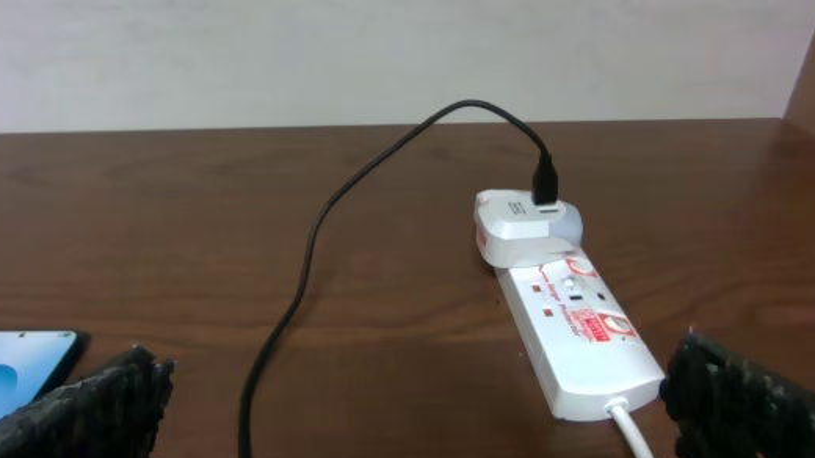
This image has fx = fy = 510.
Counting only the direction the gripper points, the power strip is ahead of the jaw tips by 14.1 cm.
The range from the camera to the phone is 29.4 cm.
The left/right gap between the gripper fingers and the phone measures 23.3 cm left.
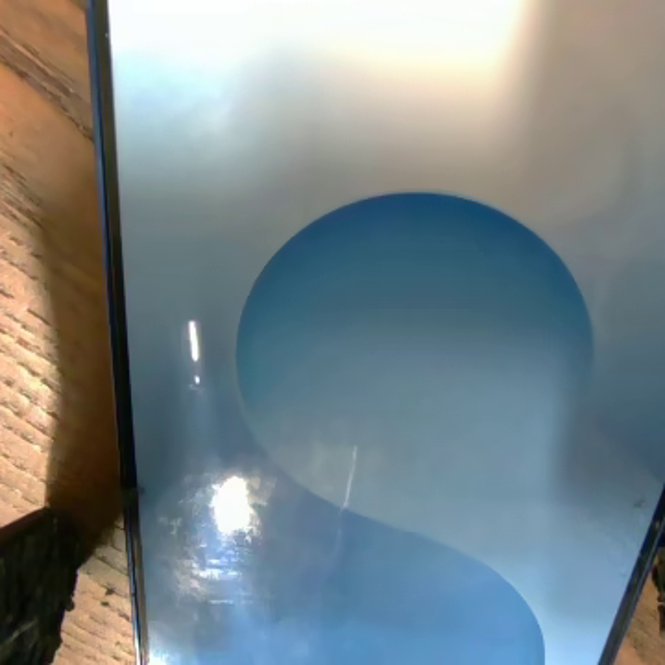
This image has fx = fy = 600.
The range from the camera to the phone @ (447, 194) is 7.0 cm.
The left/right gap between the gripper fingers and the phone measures 1.0 cm right.
